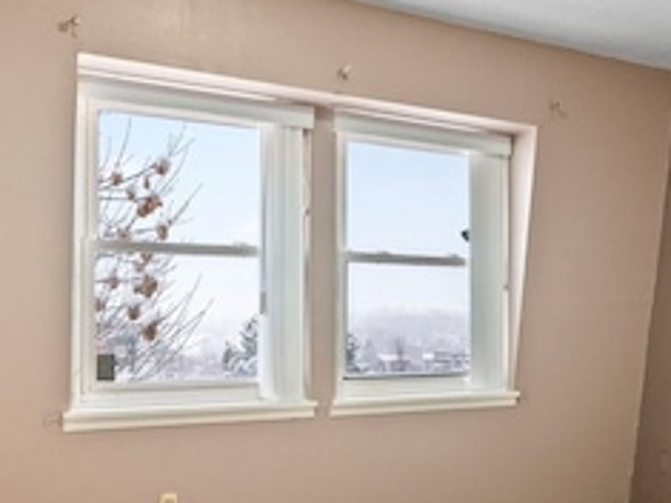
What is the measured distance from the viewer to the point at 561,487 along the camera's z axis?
13.5ft

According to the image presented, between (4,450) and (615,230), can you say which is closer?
(4,450)

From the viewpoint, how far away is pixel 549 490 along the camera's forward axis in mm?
4092

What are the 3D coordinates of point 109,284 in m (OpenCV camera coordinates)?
(-0.90, 0.16, 3.56)

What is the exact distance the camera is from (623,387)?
4.26m

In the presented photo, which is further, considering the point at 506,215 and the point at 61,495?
the point at 506,215

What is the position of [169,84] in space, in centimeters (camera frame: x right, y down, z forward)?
(-65, -69, 365)

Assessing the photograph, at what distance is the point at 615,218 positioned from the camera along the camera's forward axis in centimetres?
422

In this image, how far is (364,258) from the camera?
3.92 m

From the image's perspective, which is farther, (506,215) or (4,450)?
(506,215)

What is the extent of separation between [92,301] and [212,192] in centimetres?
69

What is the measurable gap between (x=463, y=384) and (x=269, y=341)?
3.58ft

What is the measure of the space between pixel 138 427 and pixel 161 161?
3.75 ft

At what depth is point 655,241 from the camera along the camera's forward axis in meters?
4.30

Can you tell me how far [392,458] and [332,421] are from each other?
0.37 metres

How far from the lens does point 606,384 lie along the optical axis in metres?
4.23

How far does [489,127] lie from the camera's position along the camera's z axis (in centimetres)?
406

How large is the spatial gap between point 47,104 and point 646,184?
2.99m

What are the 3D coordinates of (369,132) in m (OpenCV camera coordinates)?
(0.21, -0.56, 3.94)

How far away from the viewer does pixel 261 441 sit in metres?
3.58

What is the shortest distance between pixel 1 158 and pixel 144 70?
2.12 feet
